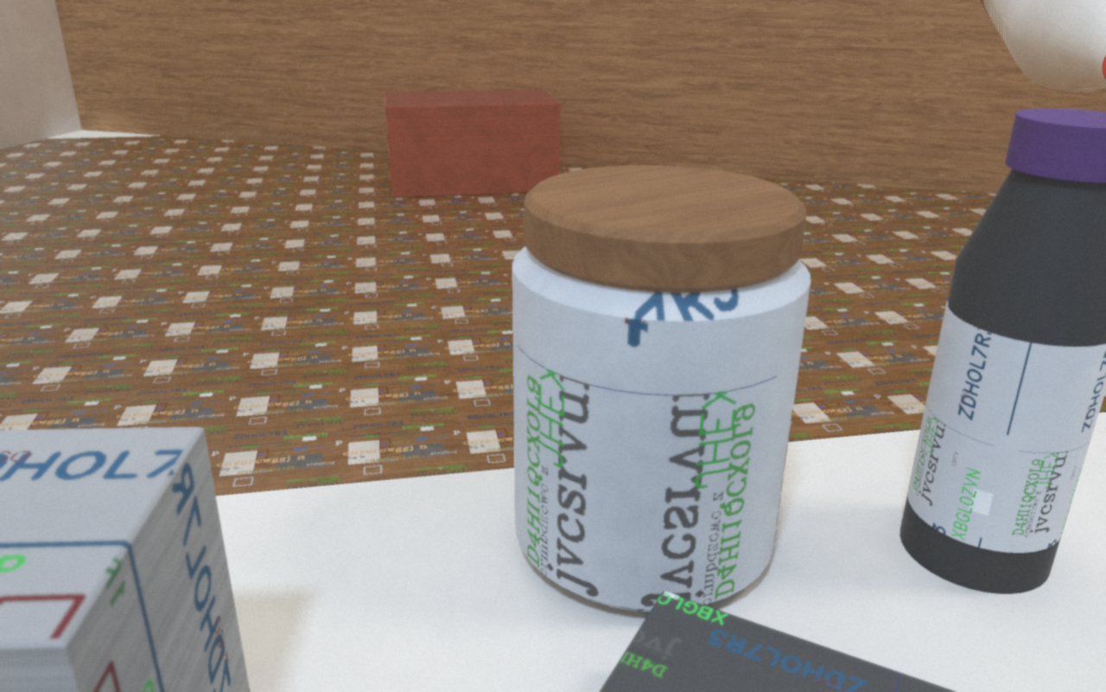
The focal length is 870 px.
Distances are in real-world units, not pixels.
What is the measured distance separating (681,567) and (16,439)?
16.0 centimetres

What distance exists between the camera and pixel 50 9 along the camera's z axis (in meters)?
4.068

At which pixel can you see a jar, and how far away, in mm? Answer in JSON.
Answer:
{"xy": [655, 378], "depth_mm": 211}

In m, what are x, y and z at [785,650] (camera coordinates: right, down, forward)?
(0.053, 0.069, 0.197)

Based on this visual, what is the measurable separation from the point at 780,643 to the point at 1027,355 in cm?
10.1

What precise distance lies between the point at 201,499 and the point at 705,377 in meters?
0.117

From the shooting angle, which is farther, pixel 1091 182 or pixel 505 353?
pixel 505 353

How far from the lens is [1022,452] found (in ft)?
0.778

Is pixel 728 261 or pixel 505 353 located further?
pixel 505 353

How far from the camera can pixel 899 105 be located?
10.822ft

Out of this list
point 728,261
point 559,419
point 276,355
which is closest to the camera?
point 728,261

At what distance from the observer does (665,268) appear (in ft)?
0.666

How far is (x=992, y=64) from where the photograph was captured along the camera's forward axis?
3.164m

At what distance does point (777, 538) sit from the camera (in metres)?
0.280

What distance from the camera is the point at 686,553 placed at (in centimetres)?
23.3

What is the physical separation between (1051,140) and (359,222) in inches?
110.36

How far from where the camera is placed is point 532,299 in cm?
22.3

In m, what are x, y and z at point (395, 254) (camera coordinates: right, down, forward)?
(-0.467, -0.270, 2.584)
